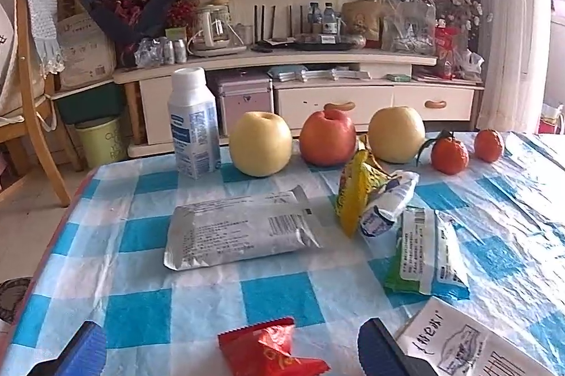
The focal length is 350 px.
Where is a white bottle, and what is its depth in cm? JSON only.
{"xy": [193, 106], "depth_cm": 38.5}
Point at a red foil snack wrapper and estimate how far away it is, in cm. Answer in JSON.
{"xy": [262, 363], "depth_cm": 18.4}
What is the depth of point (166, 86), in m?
1.298
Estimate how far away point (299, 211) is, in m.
0.329
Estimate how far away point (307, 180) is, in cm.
41.6
